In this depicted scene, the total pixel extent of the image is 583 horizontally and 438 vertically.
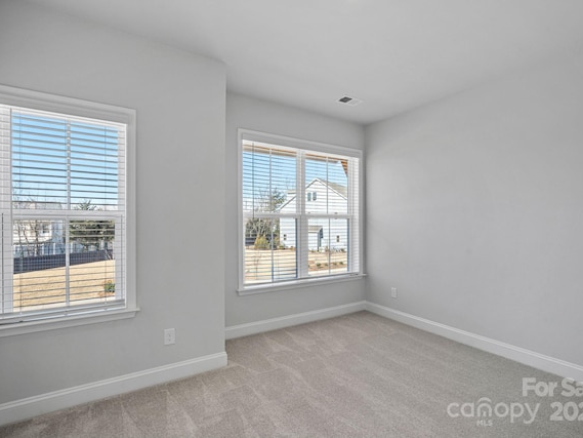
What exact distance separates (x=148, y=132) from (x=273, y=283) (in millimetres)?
2082

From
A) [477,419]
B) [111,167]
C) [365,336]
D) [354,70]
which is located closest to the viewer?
[477,419]

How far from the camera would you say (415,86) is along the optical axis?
3138 mm

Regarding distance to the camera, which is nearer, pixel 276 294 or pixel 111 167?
pixel 111 167

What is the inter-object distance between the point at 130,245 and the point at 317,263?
7.63ft

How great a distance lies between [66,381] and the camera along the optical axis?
2149 millimetres

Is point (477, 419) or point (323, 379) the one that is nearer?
point (477, 419)

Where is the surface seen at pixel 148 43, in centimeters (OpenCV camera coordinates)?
(-110, -135, 242)

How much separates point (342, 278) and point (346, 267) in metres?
0.23

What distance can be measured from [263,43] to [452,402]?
3019 millimetres

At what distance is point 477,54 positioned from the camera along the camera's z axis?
251 centimetres

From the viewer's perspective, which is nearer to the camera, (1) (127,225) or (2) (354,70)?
(1) (127,225)

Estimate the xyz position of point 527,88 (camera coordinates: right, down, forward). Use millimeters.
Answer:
(2107, -1162, 2701)

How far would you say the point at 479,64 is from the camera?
8.71 ft

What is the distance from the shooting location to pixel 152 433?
1.89 meters

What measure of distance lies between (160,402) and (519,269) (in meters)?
3.18

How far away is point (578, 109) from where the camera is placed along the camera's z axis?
7.91 ft

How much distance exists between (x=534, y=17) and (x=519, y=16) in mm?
101

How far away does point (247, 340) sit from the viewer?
333 cm

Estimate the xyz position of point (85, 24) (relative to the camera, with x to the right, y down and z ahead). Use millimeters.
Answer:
(-1435, -1360, 2203)

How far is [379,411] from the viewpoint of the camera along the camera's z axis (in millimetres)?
2063

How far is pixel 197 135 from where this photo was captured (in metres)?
2.62

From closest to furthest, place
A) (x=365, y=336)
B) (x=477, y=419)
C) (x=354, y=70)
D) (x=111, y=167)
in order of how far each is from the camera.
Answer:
1. (x=477, y=419)
2. (x=111, y=167)
3. (x=354, y=70)
4. (x=365, y=336)
